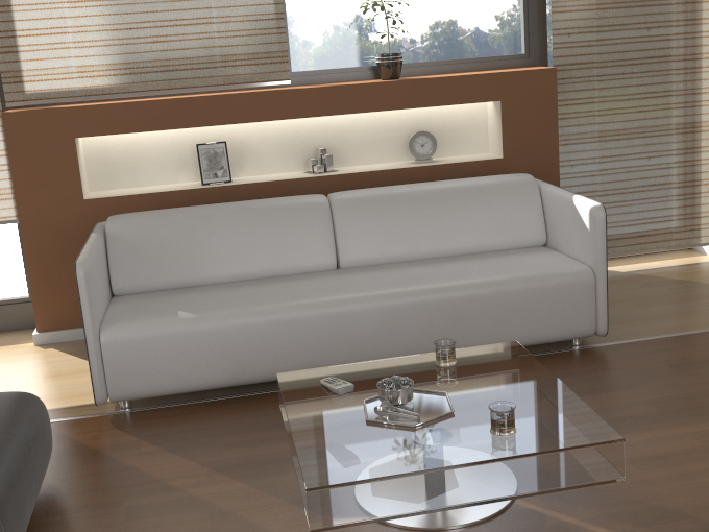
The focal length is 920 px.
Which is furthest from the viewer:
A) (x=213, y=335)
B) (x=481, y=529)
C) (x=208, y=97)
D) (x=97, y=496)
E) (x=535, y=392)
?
(x=208, y=97)

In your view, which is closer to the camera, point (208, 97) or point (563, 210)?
point (563, 210)

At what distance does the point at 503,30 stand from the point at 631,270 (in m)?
1.58

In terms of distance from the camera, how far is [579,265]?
4.10 meters

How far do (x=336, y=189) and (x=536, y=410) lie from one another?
7.91ft

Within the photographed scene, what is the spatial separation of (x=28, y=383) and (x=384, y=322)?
1.70 meters

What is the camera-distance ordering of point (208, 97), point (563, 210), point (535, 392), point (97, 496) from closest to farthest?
point (535, 392) → point (97, 496) → point (563, 210) → point (208, 97)

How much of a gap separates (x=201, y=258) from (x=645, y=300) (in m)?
2.28

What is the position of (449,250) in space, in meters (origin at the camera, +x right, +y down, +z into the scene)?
(0.46, -0.07, 4.48)

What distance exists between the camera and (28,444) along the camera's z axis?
2940mm

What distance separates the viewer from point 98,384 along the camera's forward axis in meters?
3.77

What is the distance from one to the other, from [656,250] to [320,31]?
2350 millimetres

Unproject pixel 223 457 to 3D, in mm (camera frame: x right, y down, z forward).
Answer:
(-472, 691, 3371)

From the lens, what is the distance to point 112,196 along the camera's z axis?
15.7 feet

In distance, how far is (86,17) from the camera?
15.2 feet

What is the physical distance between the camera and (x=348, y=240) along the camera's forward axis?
4412 millimetres

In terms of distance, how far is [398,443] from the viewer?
2.66 metres

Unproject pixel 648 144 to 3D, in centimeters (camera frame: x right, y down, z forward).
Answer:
(170, -70, 530)

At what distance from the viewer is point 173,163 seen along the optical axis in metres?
5.04

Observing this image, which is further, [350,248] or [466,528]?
[350,248]

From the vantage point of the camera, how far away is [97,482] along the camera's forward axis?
3.26m

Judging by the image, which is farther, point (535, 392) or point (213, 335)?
point (213, 335)

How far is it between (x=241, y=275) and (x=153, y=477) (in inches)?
50.7
